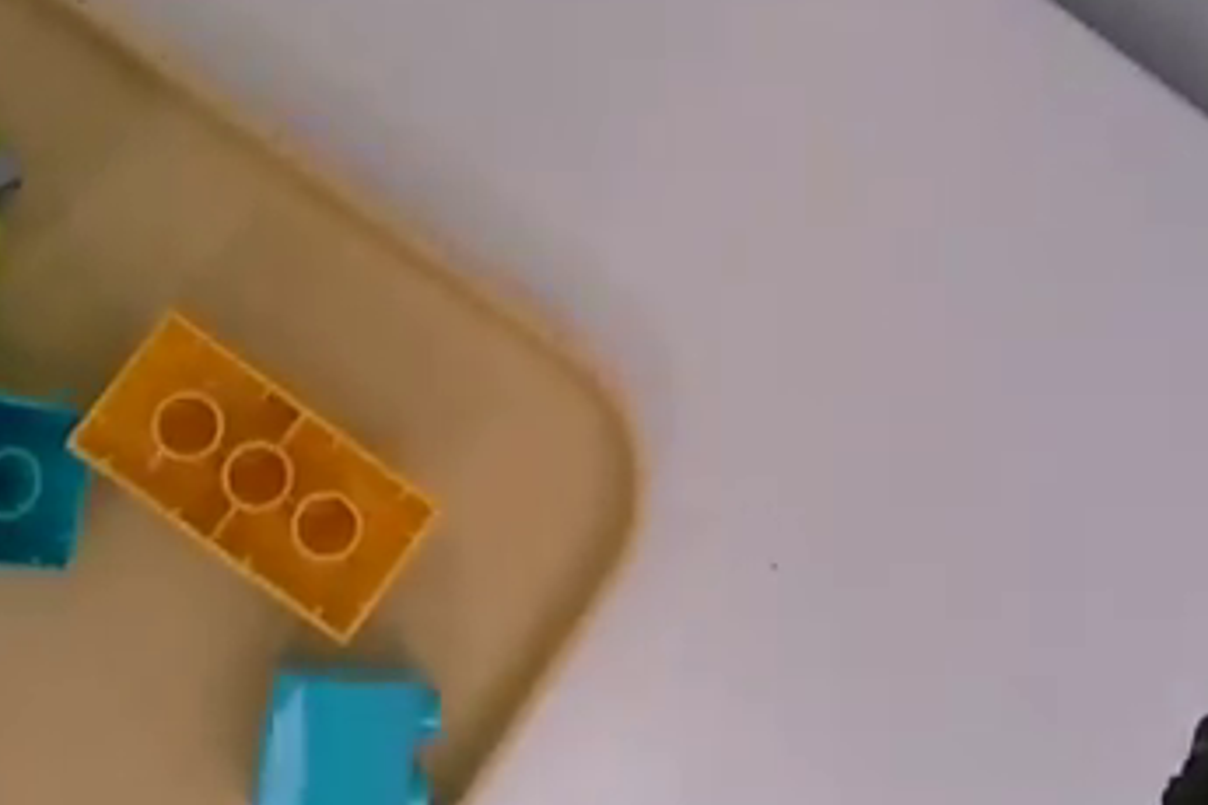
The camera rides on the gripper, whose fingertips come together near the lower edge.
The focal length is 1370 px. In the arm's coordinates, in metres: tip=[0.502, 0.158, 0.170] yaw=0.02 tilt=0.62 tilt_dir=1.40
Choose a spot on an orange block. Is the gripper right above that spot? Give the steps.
Orange block: at (257, 477)
Going straight down, the gripper lands at: (409, 607)
Error right in the picture ≈ -0.030 m
Error up in the picture ≈ 0.026 m
Picture right, in the arm's axes = (cos(yaw), sin(yaw)) = (cos(0.02), sin(0.02)) = (1.000, 0.020)
Picture up, in the arm's axes = (-sin(yaw), cos(yaw)) = (-0.020, 1.000)
Move = error right × picture right + error up × picture up = -0.030 × (1.000, 0.020) + 0.026 × (-0.020, 1.000) = (-0.031, 0.025) m
New position = tip + move = (0.502, 0.158) + (-0.031, 0.025) = (0.471, 0.183) m
Length of the move = √((-0.031)² + 0.025²) = 0.040 m
Lined up (within 0.02 m)? 0.040 ≥ 0.02, so no
